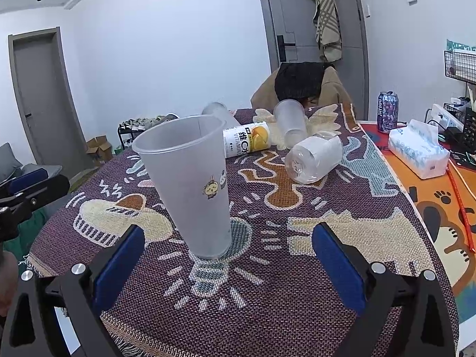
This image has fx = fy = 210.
[request] Pick the item nearer the photo's right edge: the frosted cup at (x=189, y=182) or the upright drink can at (x=387, y=111)?
[reply] the upright drink can
[request] If an ultrasonic sensor beside the lens pinged both, which echo would return last: the upright drink can at (x=387, y=111) or the frosted cup at (x=189, y=182)?
[reply] the upright drink can
[request] If the robot exchanged the positions of the frosted cup at (x=189, y=182) and the upright drink can at (x=387, y=111), would the frosted cup at (x=189, y=182) appear on the right or left of the upright drink can at (x=387, y=111)?
[reply] right
[request] If a ripple spread out evenly in all directions from the camera, which object would it pass second, the upright drink can at (x=387, y=111) or the white-labelled bottle at (x=315, y=160)?
[reply] the upright drink can
